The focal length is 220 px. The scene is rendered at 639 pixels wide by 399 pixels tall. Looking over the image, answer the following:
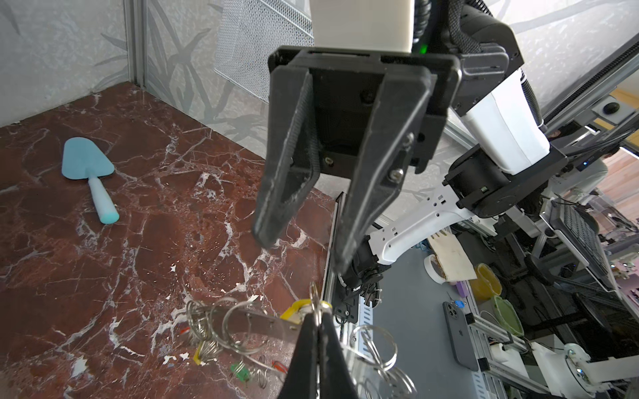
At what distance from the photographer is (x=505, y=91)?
0.217m

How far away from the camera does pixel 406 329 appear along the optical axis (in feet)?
1.953

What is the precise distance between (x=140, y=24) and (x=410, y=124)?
0.816m

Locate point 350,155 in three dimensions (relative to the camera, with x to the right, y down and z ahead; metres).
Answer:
(0.020, -0.026, 0.142)

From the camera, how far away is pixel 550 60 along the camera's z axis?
50.5 centimetres

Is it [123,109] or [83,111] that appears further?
[123,109]

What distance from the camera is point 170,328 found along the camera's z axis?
369mm

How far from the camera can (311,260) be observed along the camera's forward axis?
58.2cm

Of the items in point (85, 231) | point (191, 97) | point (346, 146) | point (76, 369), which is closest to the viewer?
point (346, 146)

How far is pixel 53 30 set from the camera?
45.3 cm

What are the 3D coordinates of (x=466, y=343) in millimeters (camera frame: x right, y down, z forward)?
(437, 399, 660)

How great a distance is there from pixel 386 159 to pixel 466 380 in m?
0.777

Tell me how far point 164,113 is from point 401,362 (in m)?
0.871

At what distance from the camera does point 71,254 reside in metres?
0.363

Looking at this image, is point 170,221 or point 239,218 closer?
point 170,221

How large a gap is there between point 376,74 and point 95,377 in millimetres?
474

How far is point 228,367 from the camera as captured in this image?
0.371 metres

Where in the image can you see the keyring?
(255, 319)

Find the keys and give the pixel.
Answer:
(240, 373)
